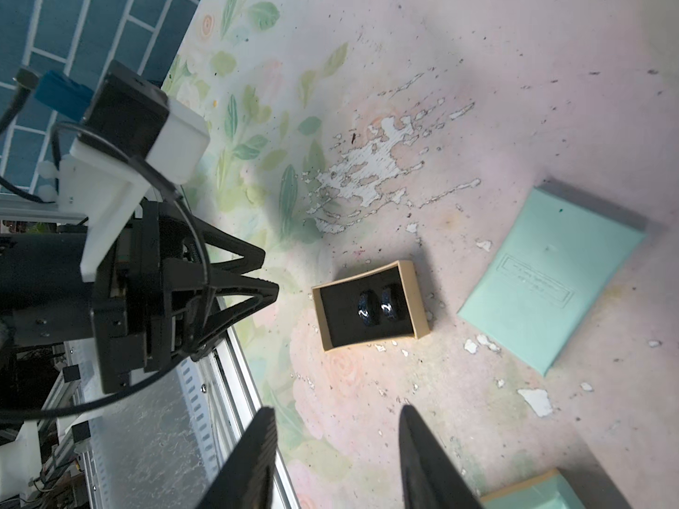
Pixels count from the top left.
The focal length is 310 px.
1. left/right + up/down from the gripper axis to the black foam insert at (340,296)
0.008 meters to the right / 0.055 meters down
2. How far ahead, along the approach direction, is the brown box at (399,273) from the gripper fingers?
about 0.111 meters
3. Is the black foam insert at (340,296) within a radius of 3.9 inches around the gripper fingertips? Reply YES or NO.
NO
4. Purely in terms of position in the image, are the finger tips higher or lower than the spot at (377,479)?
higher
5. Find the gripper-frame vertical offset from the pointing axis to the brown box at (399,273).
0.021 meters down
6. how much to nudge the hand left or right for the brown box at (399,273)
0.045 meters to the right
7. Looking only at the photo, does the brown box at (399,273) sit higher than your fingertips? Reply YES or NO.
YES
